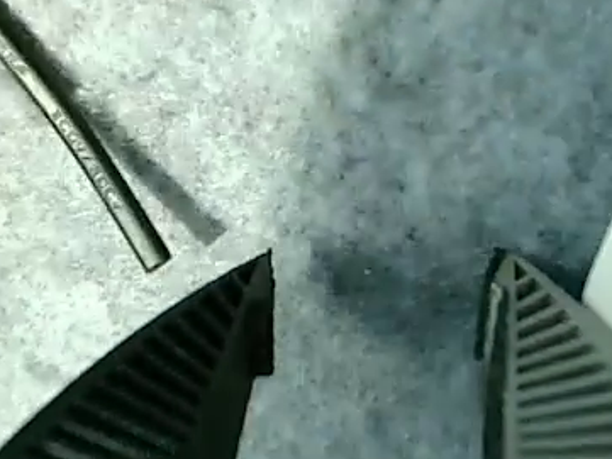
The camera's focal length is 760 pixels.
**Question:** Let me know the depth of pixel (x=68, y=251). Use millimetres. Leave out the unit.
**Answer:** 132

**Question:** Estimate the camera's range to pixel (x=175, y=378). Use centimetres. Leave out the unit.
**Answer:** 10.0

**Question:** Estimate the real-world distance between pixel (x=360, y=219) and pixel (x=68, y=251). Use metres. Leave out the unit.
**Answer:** 0.051

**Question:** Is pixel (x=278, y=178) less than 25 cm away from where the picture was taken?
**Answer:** Yes

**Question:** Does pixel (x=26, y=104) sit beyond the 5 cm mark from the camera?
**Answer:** Yes

